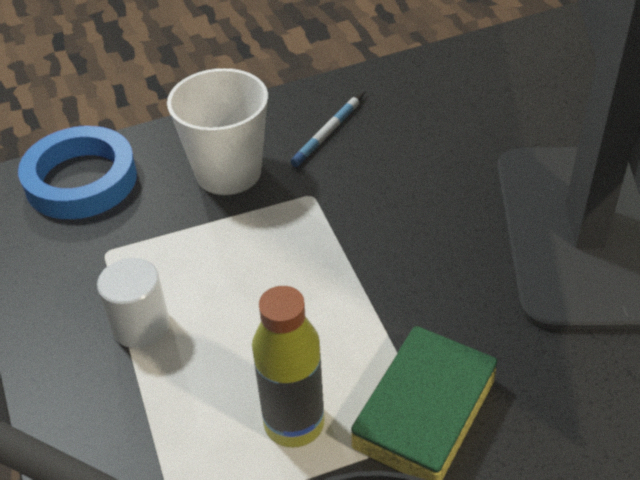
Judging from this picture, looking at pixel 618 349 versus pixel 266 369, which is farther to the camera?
pixel 618 349

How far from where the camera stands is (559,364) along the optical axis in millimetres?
709

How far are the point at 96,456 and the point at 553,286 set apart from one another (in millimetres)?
390

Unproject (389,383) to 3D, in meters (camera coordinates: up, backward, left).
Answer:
(-0.107, -0.669, -0.052)

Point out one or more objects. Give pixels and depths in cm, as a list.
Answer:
- pen [326,131]: 90.7 cm

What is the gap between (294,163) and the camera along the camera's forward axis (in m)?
0.880

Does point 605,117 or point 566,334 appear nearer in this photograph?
point 605,117

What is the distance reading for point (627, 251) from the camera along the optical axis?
0.776 metres

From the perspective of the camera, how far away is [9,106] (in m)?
2.285

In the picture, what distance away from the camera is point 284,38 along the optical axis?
8.045 ft

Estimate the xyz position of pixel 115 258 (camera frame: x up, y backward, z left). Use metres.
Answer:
(-0.017, -0.806, 0.183)

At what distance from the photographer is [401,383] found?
0.669 m

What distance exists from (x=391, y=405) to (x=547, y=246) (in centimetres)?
22.5

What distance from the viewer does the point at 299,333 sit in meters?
0.589

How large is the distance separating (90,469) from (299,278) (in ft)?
0.961

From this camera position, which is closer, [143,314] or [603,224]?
[143,314]

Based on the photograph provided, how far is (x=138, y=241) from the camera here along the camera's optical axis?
821 mm

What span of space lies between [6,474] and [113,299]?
1006 millimetres
